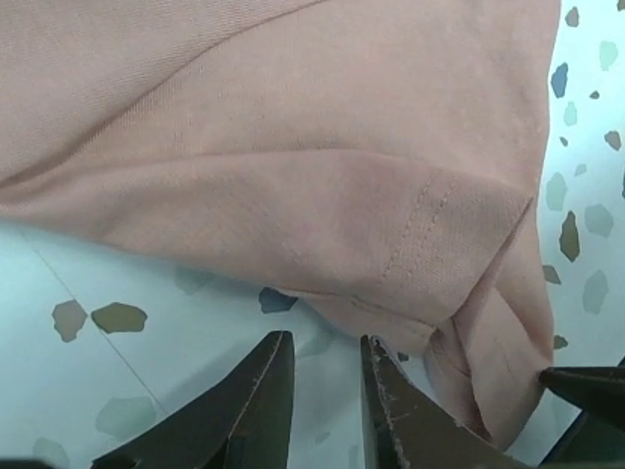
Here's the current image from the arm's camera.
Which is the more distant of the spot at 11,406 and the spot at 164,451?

The spot at 11,406

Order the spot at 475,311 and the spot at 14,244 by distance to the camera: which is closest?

The spot at 14,244

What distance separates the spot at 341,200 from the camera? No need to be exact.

Roughly 16 centimeters

